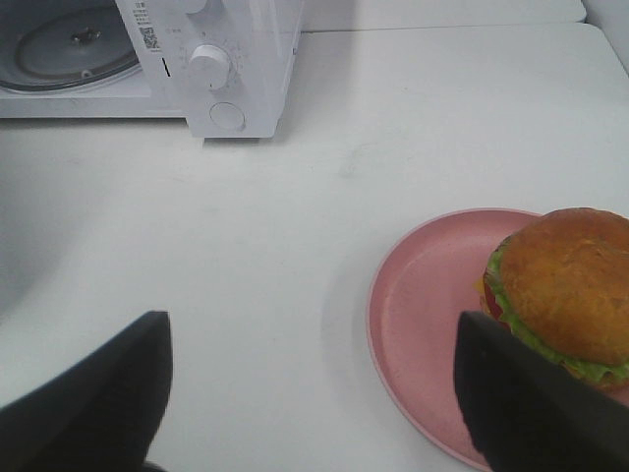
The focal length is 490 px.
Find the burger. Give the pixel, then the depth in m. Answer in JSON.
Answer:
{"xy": [565, 296], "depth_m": 0.269}

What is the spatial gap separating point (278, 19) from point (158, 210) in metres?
0.239

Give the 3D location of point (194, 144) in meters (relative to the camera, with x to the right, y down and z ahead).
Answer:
(-0.137, -0.083, 0.559)

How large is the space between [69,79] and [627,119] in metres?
0.610

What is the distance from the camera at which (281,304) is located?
40.8 centimetres

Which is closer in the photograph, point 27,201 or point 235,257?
point 235,257

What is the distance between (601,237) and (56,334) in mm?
405

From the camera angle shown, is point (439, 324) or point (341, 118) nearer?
point (439, 324)

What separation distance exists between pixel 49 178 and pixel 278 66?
278mm

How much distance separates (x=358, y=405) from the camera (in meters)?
0.347

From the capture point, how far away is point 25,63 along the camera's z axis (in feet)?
1.927

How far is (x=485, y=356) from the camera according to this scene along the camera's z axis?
0.345 feet

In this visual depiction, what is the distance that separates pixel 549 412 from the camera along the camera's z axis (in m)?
0.081

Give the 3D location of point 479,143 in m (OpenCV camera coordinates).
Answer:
(0.174, -0.078, 0.521)

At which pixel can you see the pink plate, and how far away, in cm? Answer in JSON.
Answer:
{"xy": [423, 315], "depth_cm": 38.0}

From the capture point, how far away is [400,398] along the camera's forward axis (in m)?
0.334

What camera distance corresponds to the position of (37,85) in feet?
1.817

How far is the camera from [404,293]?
1.290 ft

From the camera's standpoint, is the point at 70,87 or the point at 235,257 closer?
the point at 235,257
